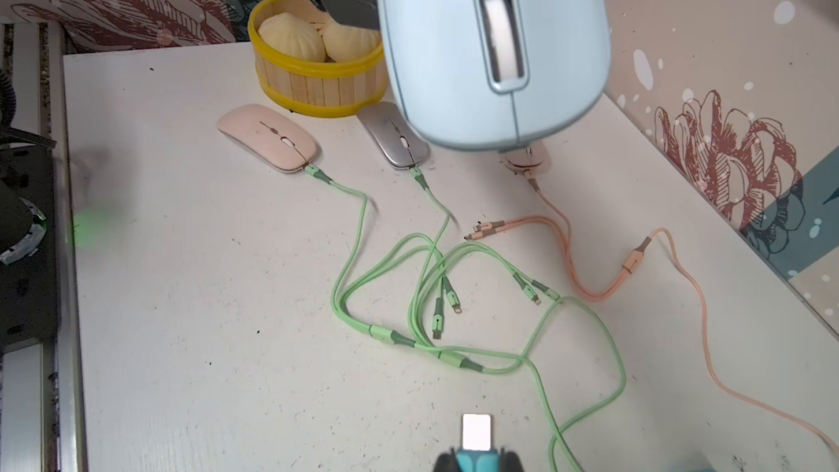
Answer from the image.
length of the pink mouse at (268, 140)	11.2 centimetres.
camera depth of the silver mouse at (393, 140)	46.4 centimetres.
estimated 3D distance, the pink mouse at (268, 140) to the silver mouse at (393, 140)	13.6 centimetres.
camera-to-pink mouse at (268, 140) distance	43.1 centimetres.
